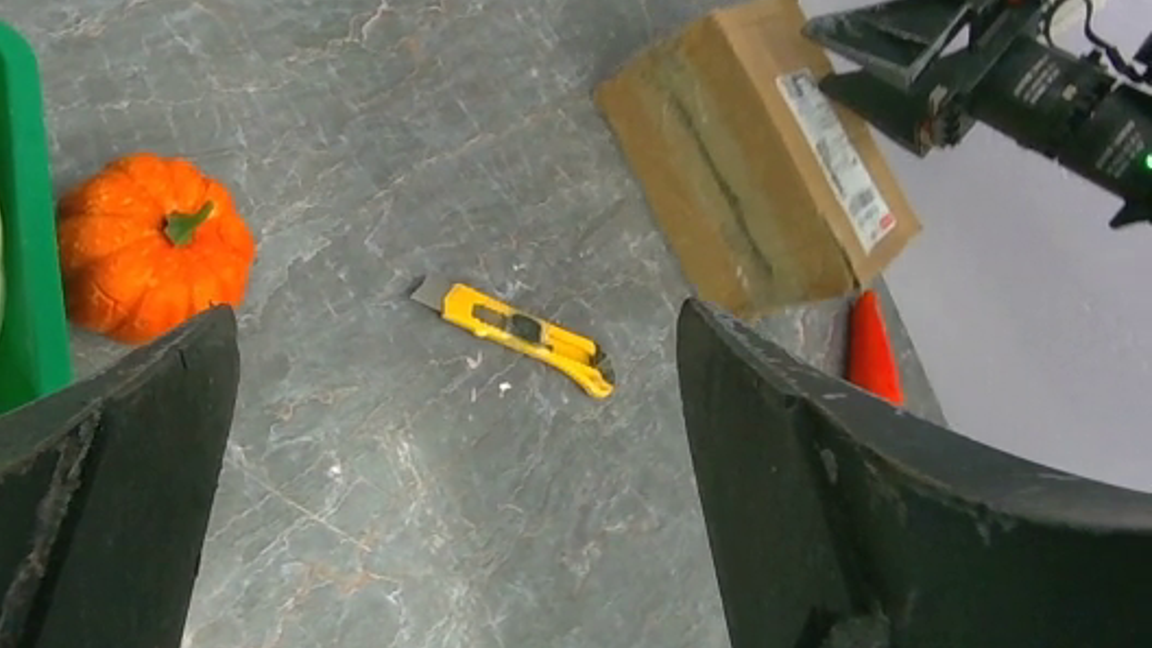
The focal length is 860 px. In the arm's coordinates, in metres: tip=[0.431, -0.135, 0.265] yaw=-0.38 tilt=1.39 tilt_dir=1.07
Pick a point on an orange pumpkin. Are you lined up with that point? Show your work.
Orange pumpkin: at (156, 245)
Going straight down, the gripper lands at: (88, 516)
Error right in the picture ≈ -0.006 m, ignoring height (the point only appears right of the landing spot because of the viewpoint)
Error up in the picture ≈ 0.093 m
Picture right, in the arm's axes = (cos(yaw), sin(yaw)) = (cos(-0.38), sin(-0.38)) = (0.929, -0.371)
Picture up, in the arm's axes = (-sin(yaw), cos(yaw)) = (0.371, 0.929)
Move = error right × picture right + error up × picture up = -0.006 × (0.929, -0.371) + 0.093 × (0.371, 0.929) = (0.029, 0.089) m
New position = tip + move = (0.431, -0.135) + (0.029, 0.089) = (0.460, -0.046) m
Length of the move = √(0.029² + 0.089²) = 0.094 m
Lined up (within 0.02 m)? 0.094 ≥ 0.02, so no
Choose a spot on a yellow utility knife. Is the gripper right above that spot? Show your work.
Yellow utility knife: at (465, 306)
Going straight down, the gripper lands at: (88, 516)
Error right in the picture ≈ 0.175 m
Error up in the picture ≈ 0.126 m
Picture right, in the arm's axes = (cos(yaw), sin(yaw)) = (cos(-0.38), sin(-0.38)) = (0.929, -0.371)
Picture up, in the arm's axes = (-sin(yaw), cos(yaw)) = (0.371, 0.929)
Move = error right × picture right + error up × picture up = 0.175 × (0.929, -0.371) + 0.126 × (0.371, 0.929) = (0.209, 0.052) m
New position = tip + move = (0.431, -0.135) + (0.209, 0.052) = (0.640, -0.083) m
Length of the move = √(0.209² + 0.052²) = 0.215 m
Lined up (within 0.02 m)? 0.215 ≥ 0.02, so no
